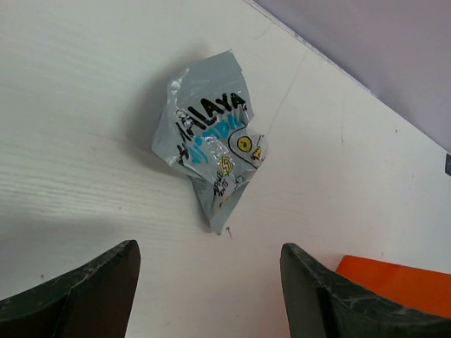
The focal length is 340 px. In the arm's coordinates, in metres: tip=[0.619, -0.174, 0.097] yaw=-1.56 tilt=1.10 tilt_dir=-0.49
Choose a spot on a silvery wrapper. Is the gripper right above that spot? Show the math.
Silvery wrapper: at (205, 139)
Going straight down, the gripper lands at: (131, 240)
Offset right in the image ≈ 0.037 m
Offset up in the image ≈ 0.063 m
Image right, in the arm's axes = (cos(yaw), sin(yaw)) = (cos(-1.56), sin(-1.56)) = (0.011, -1.000)
Image up, in the arm's axes = (-sin(yaw), cos(yaw)) = (1.000, 0.011)
Move = offset right × image right + offset up × image up = 0.037 × (0.011, -1.000) + 0.063 × (1.000, 0.011) = (0.063, -0.036) m
Target = tip + move = (0.619, -0.174) + (0.063, -0.036) = (0.682, -0.210) m
Length of the move = √(0.063² + (-0.036)²) = 0.073 m
Lined up (within 0.02 m)? 0.073 ≥ 0.02, so no
